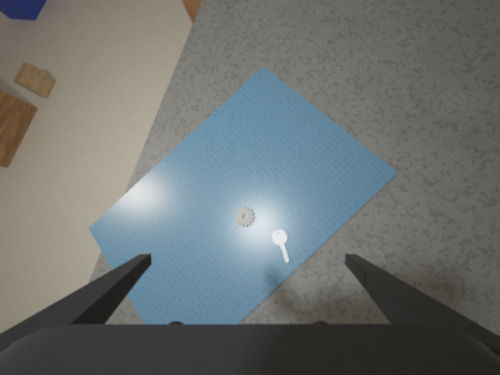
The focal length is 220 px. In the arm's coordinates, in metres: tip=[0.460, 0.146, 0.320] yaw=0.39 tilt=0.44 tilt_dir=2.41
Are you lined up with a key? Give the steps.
Key: at (280, 241)
Where the gripper would land: (277, 245)
Error right in the picture ≈ 0.005 m
Error up in the picture ≈ 0.006 m
Picture right, in the arm's axes = (cos(yaw), sin(yaw)) = (cos(0.39), sin(0.39)) = (0.925, 0.380)
Picture up, in the arm's axes = (-sin(yaw), cos(yaw)) = (-0.380, 0.925)
Move = error right × picture right + error up × picture up = 0.005 × (0.925, 0.380) + 0.006 × (-0.380, 0.925) = (0.002, 0.007) m
Target = tip + move = (0.460, 0.146) + (0.002, 0.007) = (0.462, 0.153) m
Distance to move = √(0.002² + 0.007²) = 0.007 m
Lined up (within 0.02 m)? 0.007 < 0.02, so yes
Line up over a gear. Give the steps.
Gear: at (241, 215)
Where the gripper would land: (277, 245)
Error right in the picture ≈ -0.056 m
Error up in the picture ≈ 0.048 m
Picture right, in the arm's axes = (cos(yaw), sin(yaw)) = (cos(0.39), sin(0.39)) = (0.925, 0.380)
Picture up, in the arm's axes = (-sin(yaw), cos(yaw)) = (-0.380, 0.925)
Move = error right × picture right + error up × picture up = -0.056 × (0.925, 0.380) + 0.048 × (-0.380, 0.925) = (-0.070, 0.023) m
Target = tip + move = (0.460, 0.146) + (-0.070, 0.023) = (0.390, 0.169) m
Distance to move = √((-0.070)² + 0.023²) = 0.074 m
Lined up before moving (within 0.02 m)? 0.074 ≥ 0.02, so no
